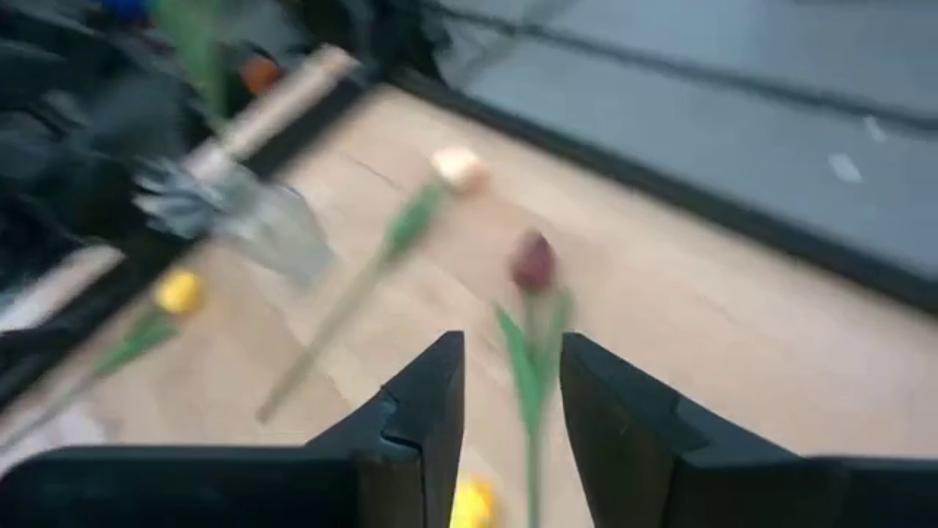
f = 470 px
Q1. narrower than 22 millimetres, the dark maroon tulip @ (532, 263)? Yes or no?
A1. No.

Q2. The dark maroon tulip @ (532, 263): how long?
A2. Approx. 51 millimetres.

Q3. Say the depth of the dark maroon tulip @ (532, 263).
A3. Approx. 381 millimetres.

